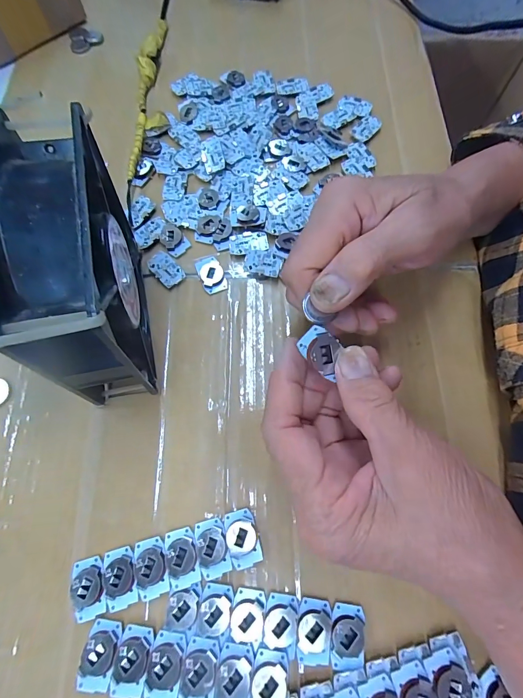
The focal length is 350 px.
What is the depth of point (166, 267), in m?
0.261
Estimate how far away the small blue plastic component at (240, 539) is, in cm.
20.2
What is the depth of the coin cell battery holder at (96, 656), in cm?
18.4
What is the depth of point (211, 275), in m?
0.259
